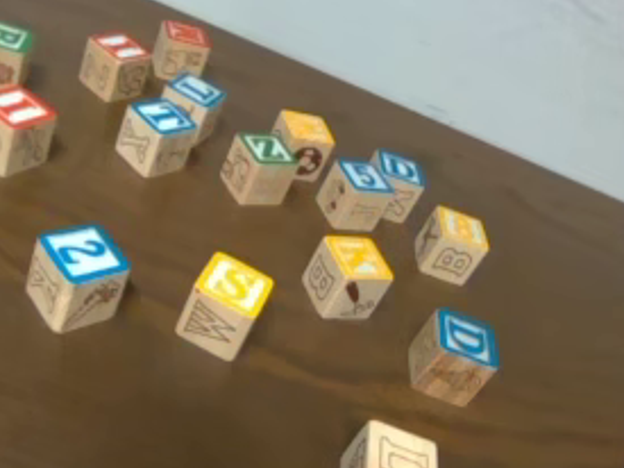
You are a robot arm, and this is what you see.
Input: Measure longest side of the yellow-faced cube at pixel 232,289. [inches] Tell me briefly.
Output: 1.6 inches, roughly.
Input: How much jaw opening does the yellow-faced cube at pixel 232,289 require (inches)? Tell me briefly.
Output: 1.1 inches or so.
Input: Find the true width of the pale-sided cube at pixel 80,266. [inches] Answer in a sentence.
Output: I'd say 1.8 inches.
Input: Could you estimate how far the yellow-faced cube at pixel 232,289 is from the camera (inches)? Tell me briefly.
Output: 12.6 inches from the camera.
